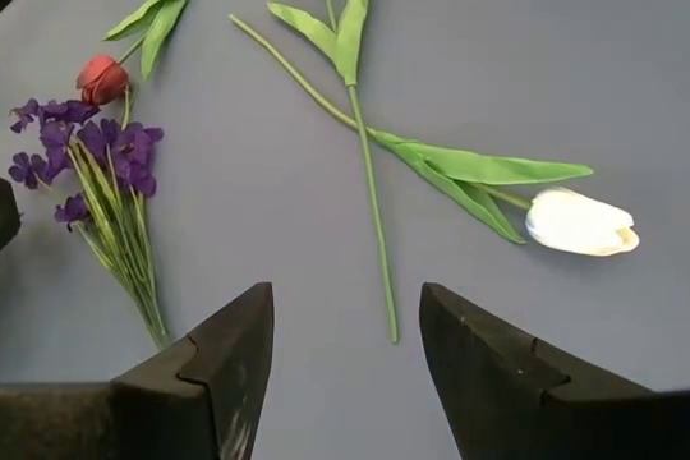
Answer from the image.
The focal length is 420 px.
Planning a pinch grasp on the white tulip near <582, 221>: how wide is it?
26 millimetres
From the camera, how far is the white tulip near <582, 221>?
190 millimetres
